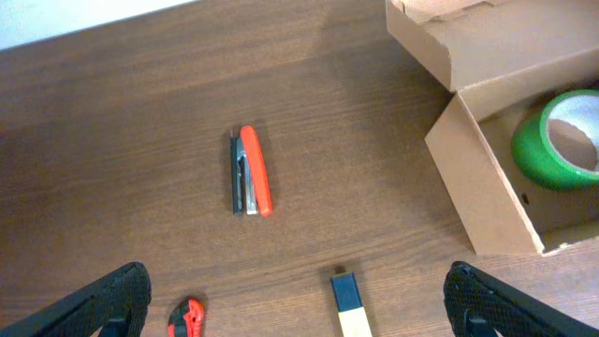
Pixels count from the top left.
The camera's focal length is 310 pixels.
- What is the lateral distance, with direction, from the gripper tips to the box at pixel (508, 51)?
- Right by 189 millimetres.
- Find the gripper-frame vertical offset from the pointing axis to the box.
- Up by 48 millimetres.
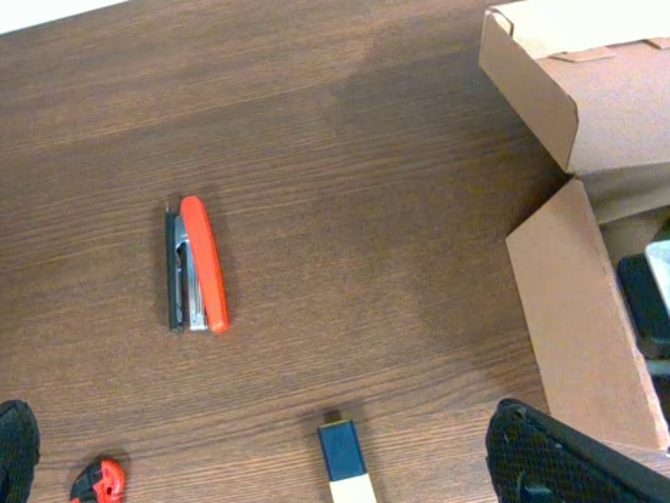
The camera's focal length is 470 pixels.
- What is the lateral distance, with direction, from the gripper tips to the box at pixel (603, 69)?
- Right by 207 millimetres.
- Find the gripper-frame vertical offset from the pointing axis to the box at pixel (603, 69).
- Up by 53 millimetres.
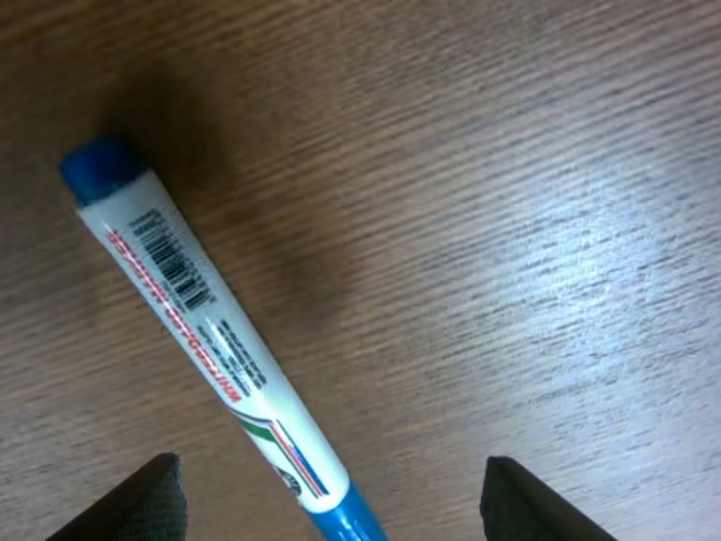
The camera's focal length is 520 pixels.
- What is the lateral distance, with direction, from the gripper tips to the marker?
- Left by 38 millimetres.
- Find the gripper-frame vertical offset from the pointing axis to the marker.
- Up by 44 millimetres.
